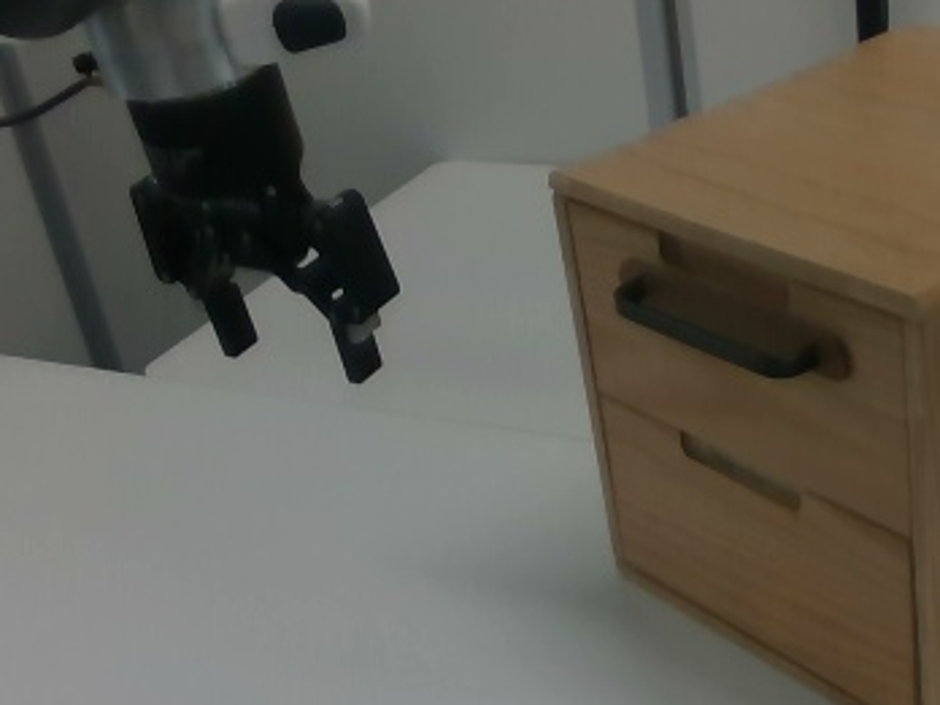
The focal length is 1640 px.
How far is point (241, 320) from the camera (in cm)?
90.5
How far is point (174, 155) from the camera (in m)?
0.780
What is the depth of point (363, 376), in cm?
86.0
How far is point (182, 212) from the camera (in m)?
0.846
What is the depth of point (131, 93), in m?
0.756
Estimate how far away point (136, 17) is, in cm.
72.9
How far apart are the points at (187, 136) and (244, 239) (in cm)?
6.4
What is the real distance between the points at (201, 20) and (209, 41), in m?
0.010
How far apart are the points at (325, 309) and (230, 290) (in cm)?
9.2
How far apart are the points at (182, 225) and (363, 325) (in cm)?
12.3
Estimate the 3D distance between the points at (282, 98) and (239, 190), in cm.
5.0
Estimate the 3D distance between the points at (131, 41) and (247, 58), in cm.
5.1
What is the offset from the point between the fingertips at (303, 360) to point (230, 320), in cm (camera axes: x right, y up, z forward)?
-4.2, 2.3, 0.8
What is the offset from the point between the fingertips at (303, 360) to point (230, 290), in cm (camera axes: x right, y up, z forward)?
-4.1, 3.9, 0.4
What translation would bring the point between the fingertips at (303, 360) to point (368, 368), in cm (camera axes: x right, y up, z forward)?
4.2, -0.8, -3.8
